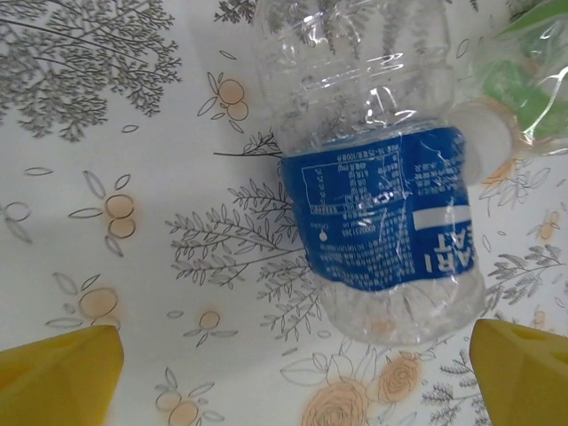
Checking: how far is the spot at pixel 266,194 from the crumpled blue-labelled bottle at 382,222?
~5.9 centimeters
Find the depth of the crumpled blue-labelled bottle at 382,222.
10.6 centimeters.
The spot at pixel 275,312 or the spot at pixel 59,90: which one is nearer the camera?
The spot at pixel 59,90 is the nearer one.
